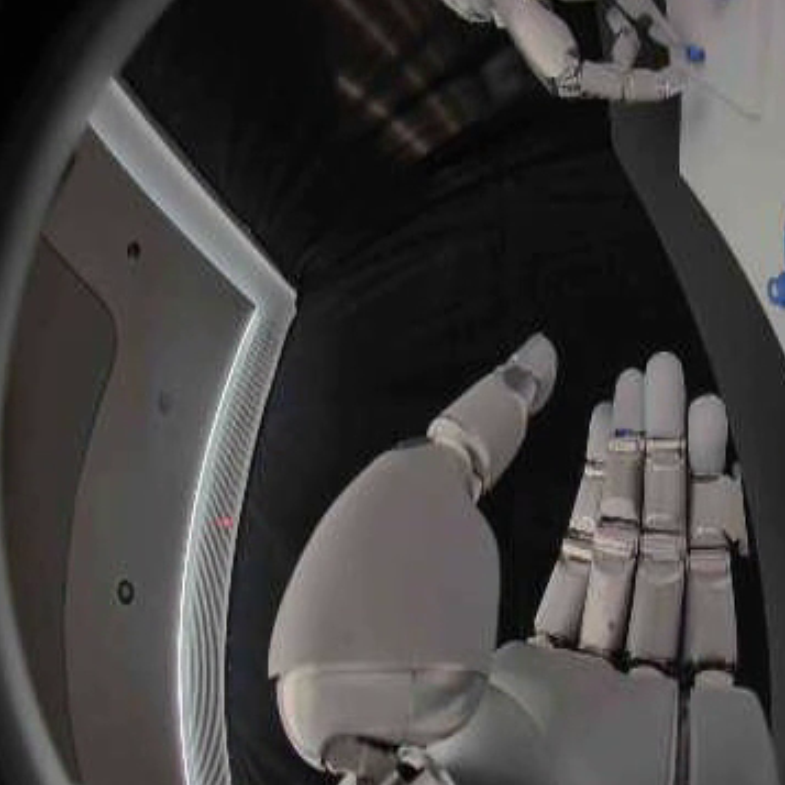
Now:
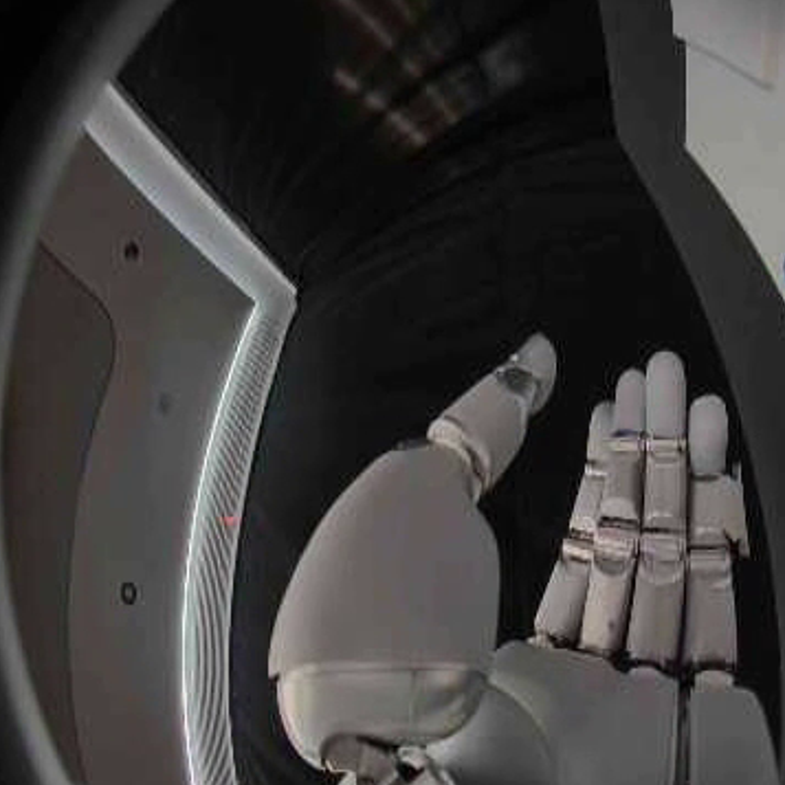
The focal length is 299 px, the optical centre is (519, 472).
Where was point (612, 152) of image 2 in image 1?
[610, 163]
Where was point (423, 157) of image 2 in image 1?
[424, 165]
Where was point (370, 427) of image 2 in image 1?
[370, 431]
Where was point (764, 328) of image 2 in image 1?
[749, 342]
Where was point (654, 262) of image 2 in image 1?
[649, 273]
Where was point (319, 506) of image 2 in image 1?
[319, 508]
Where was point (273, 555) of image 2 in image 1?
[272, 555]
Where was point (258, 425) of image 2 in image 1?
[257, 426]
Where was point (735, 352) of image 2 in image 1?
[723, 364]
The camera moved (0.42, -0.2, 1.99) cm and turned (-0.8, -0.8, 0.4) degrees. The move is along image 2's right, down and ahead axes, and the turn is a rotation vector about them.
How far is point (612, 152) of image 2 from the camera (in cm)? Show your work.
In image 1: (610, 163)
Lens distortion: too large to triangulate
Depth ≈ 83.6 cm
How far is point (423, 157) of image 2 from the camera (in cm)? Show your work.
In image 1: (424, 165)
Lens distortion: too large to triangulate
Depth ≈ 97.0 cm
